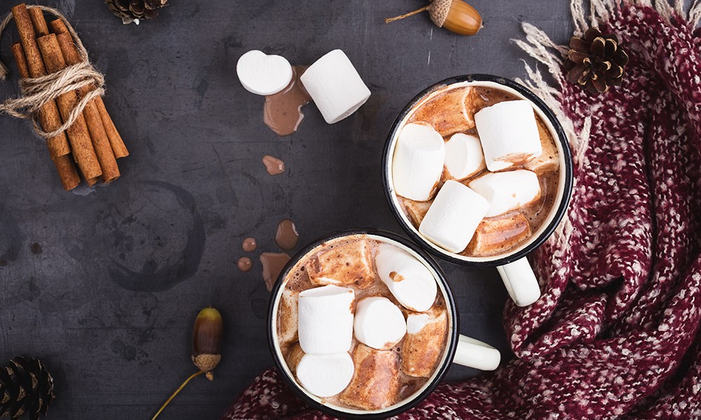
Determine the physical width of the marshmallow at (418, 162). 2.2 centimetres
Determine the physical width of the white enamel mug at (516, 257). 8.2 centimetres
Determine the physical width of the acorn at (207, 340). 1.5 centimetres
